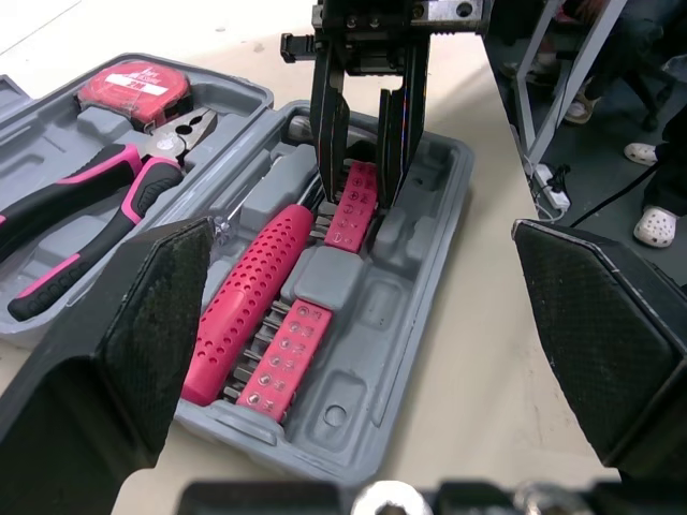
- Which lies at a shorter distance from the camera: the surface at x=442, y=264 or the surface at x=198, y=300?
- the surface at x=198, y=300
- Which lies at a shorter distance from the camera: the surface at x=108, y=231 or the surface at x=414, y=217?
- the surface at x=108, y=231
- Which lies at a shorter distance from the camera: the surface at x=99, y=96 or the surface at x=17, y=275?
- the surface at x=17, y=275
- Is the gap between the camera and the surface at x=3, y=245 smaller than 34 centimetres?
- yes
